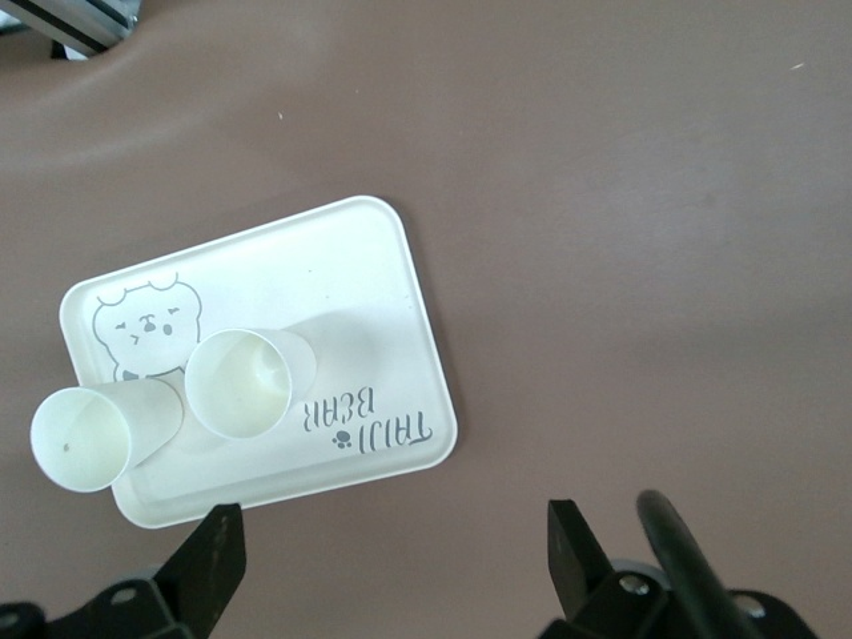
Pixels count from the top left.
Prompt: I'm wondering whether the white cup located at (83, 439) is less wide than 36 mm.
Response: no

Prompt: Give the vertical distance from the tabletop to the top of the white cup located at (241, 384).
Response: ~84 mm

